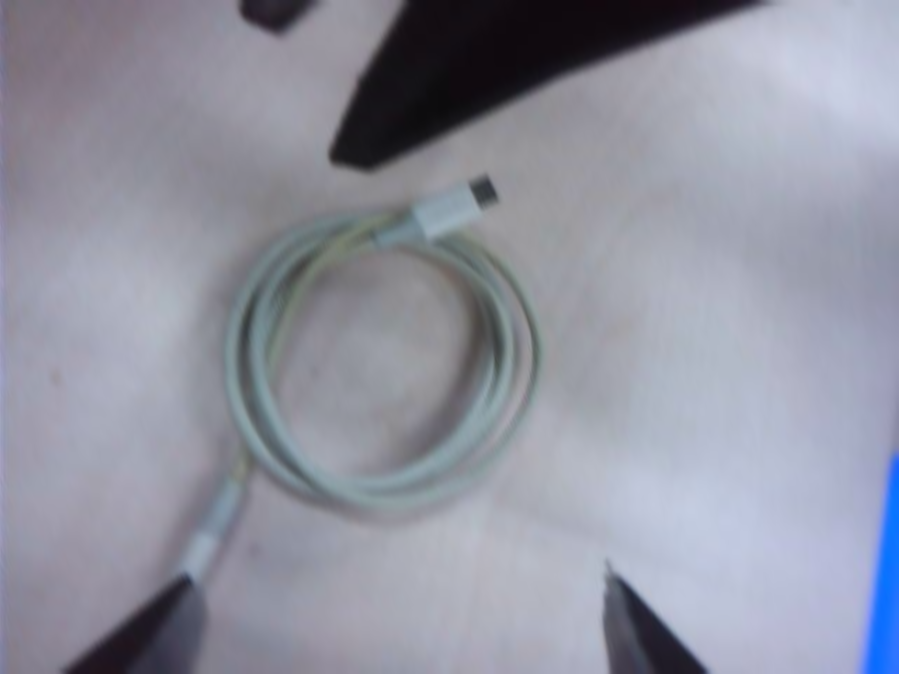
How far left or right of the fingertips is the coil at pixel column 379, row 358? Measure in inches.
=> Left 0.5 inches
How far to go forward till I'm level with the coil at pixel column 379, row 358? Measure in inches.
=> About 3.2 inches
